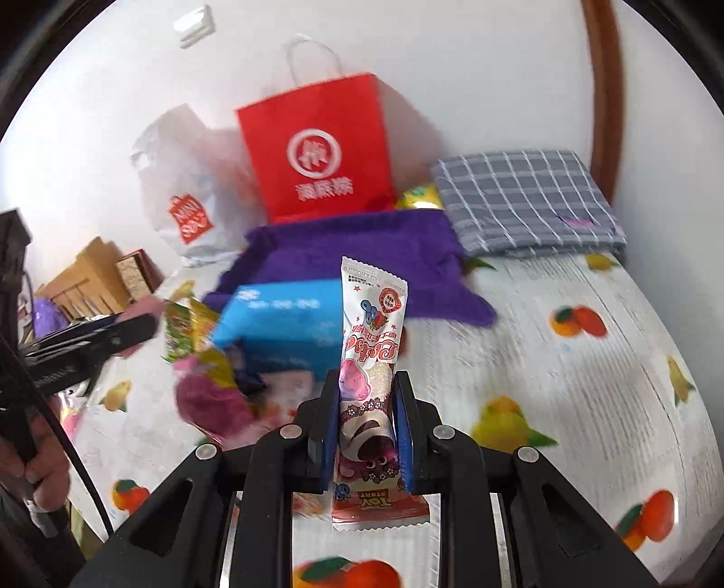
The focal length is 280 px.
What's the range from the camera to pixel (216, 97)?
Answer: About 38.2 centimetres
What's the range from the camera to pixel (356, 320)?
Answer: About 12.1 centimetres
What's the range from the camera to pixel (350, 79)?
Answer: About 30.4 centimetres
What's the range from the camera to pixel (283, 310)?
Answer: About 26.0 centimetres
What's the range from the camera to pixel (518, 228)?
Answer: About 35.6 centimetres
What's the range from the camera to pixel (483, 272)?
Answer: About 34.3 centimetres
